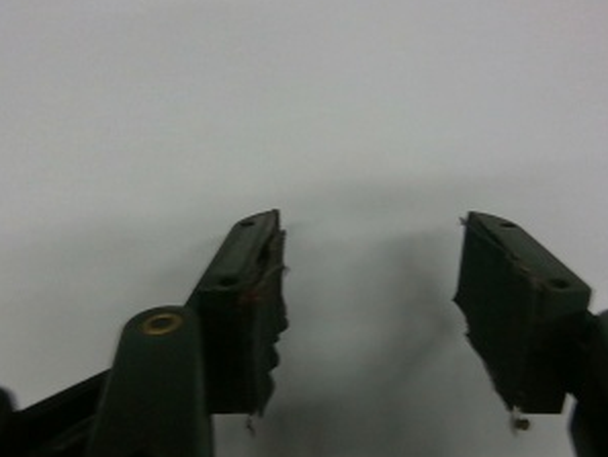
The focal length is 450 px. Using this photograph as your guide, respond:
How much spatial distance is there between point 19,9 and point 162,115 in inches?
3.34

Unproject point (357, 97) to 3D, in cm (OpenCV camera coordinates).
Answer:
(2.1, -5.0, 17.1)

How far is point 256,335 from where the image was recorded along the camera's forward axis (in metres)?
0.079

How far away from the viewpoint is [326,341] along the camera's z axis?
134 millimetres

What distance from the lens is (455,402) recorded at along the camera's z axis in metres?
0.127

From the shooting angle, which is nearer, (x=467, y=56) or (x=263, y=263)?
(x=263, y=263)

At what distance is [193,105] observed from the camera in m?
0.170

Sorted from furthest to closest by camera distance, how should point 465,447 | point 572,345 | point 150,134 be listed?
point 150,134 → point 465,447 → point 572,345

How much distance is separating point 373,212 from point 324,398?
0.203ft

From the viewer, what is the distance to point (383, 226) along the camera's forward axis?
0.486 feet

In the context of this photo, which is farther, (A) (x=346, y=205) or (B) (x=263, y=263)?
(A) (x=346, y=205)

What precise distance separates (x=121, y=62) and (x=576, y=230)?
180mm

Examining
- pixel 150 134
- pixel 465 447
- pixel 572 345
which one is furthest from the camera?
pixel 150 134

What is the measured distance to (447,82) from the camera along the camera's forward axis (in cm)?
17.4

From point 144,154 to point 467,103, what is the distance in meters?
0.122

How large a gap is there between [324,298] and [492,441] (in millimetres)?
64

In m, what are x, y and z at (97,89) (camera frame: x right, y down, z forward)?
(-0.078, -0.053, 0.174)

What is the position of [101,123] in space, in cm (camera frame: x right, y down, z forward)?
(-7.4, -3.8, 16.7)

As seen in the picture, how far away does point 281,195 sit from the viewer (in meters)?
0.154

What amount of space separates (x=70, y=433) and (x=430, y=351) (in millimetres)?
99

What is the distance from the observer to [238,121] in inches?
6.57

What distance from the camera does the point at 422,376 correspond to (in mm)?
130

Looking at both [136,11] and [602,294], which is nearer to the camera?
[602,294]
